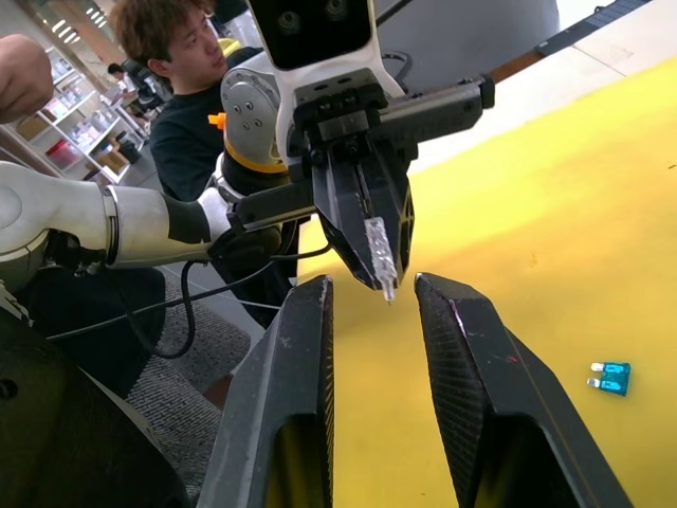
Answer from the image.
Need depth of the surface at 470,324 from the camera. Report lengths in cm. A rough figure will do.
The surface at 470,324 sits about 7 centimetres away.

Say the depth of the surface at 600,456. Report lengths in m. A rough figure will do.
The surface at 600,456 sits about 0.06 metres away.

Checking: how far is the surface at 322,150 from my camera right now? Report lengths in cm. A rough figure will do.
That's 15 centimetres.

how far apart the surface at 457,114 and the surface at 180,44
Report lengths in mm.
870 millimetres

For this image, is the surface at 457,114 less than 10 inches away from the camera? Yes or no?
yes

